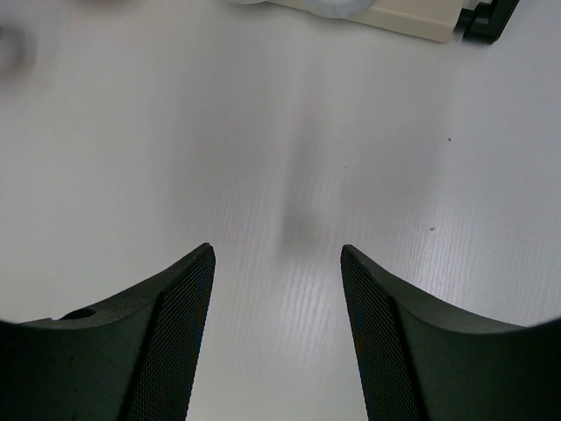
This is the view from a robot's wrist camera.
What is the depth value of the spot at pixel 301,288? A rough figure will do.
291 mm.
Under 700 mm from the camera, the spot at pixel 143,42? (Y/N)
Y.
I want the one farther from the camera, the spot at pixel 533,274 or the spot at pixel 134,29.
The spot at pixel 134,29.
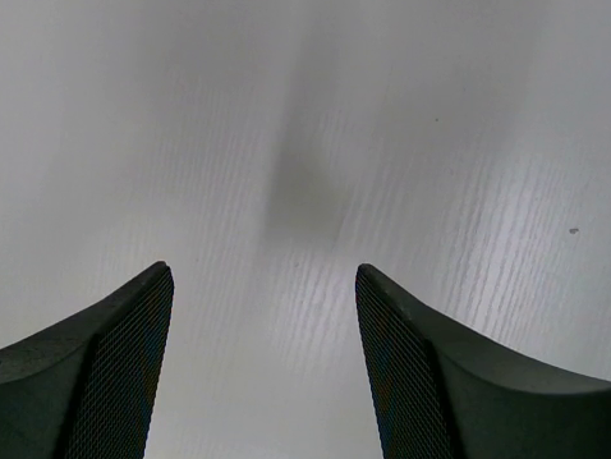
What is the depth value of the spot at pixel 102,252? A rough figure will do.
284 mm.
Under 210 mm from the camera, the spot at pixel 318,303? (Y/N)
N.
